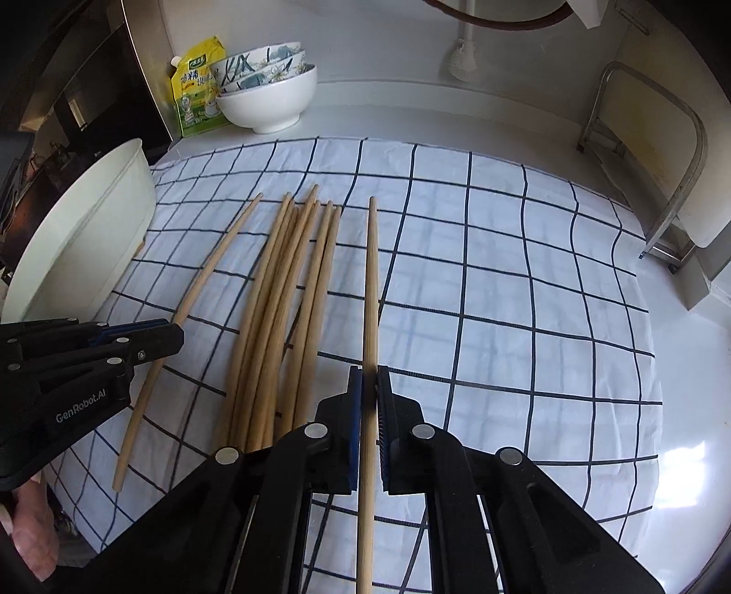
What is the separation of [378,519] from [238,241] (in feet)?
0.682

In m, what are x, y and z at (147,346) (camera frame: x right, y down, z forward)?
(-0.113, 0.018, 0.110)

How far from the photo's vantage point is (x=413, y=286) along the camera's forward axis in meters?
0.170

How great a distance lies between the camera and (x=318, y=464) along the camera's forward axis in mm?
66

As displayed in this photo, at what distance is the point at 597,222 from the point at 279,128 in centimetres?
37.6

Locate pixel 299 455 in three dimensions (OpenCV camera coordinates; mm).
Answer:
(-17, 37, 64)

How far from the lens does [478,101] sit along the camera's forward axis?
28.3 centimetres

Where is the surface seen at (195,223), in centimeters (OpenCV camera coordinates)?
(-16.1, -8.2, 21.7)

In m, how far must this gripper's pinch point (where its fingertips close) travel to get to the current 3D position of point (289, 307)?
0.070

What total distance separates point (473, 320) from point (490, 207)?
103 millimetres

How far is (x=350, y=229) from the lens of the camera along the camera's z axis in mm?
196

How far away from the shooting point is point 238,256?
0.190m

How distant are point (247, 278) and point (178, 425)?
0.109m

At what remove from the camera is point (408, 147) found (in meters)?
0.206

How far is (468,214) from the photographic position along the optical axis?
0.198 m

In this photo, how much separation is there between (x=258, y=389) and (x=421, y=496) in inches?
3.92

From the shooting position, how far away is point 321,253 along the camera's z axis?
181 millimetres

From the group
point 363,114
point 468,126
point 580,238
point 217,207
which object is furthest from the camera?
point 363,114

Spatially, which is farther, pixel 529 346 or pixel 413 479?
pixel 529 346

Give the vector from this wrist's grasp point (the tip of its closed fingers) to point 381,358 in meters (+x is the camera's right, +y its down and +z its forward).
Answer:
(0.007, -0.011, 0.020)

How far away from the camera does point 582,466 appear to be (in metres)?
0.105

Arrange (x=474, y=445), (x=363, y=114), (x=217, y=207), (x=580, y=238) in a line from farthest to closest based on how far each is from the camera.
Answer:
(x=363, y=114) > (x=217, y=207) > (x=580, y=238) > (x=474, y=445)

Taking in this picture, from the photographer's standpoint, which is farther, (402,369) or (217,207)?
(217,207)

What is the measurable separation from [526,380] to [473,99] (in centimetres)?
36.7

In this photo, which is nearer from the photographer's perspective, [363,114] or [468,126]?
[468,126]

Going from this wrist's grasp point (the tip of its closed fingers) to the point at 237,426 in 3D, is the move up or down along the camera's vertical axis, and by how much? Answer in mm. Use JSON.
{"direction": "down", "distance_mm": 25}

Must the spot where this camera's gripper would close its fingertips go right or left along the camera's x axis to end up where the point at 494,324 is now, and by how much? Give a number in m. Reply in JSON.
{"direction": "right", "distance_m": 0.074}
